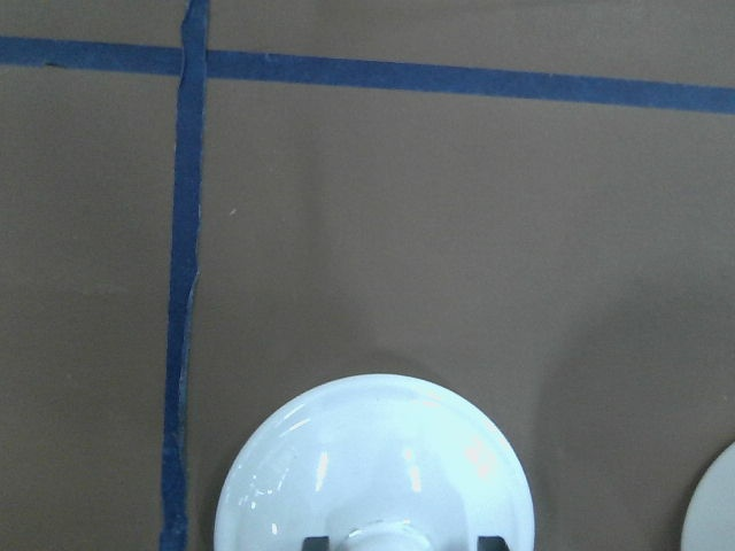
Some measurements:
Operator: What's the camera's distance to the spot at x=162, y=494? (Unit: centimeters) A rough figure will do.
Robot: Approximately 19 centimeters.
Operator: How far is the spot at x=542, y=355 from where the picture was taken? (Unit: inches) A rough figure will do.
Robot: Approximately 8 inches.
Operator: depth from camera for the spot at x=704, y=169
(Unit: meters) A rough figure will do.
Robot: Approximately 0.20 meters.
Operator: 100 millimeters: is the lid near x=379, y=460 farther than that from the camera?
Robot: Yes.
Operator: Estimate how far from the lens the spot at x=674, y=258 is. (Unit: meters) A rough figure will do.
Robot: Approximately 0.20 meters.
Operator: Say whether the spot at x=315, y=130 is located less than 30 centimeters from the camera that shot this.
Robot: Yes.
